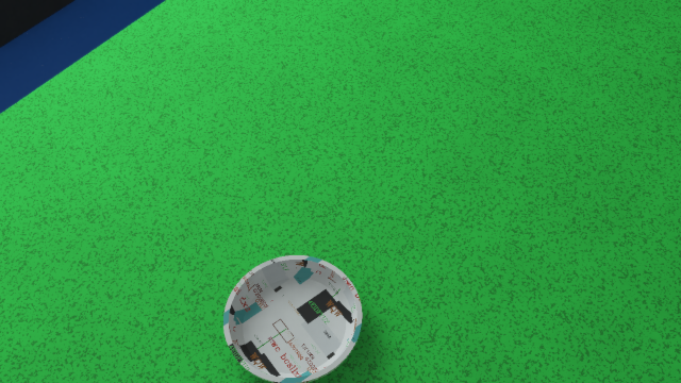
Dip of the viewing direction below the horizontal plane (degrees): 54
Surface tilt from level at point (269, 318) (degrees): 0
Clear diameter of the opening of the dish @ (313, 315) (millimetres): 91
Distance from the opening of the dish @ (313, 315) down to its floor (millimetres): 14
